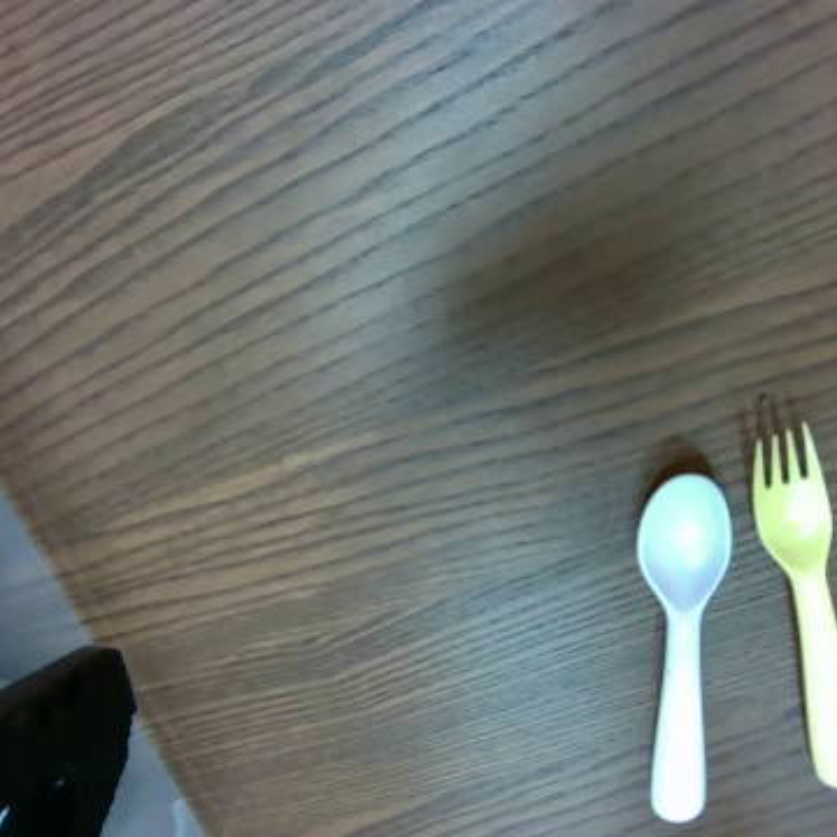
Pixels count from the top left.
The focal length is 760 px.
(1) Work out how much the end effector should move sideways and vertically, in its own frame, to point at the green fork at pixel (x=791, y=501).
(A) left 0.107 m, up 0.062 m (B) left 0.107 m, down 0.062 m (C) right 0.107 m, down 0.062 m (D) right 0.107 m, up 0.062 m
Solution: (C) right 0.107 m, down 0.062 m
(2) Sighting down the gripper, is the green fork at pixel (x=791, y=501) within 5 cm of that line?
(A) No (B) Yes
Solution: (A) No
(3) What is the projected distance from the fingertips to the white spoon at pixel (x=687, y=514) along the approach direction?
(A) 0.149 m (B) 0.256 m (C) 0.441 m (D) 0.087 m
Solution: (A) 0.149 m
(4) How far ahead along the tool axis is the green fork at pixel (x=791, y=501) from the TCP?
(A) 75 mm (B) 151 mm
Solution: (B) 151 mm
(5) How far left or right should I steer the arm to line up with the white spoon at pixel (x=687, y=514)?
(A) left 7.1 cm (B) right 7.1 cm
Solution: (B) right 7.1 cm
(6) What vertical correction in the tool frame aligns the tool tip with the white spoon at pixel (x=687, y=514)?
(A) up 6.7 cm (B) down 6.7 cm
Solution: (B) down 6.7 cm
